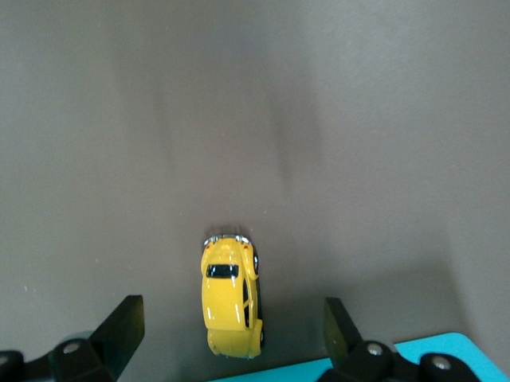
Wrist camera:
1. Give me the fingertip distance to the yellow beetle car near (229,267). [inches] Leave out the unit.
3.3
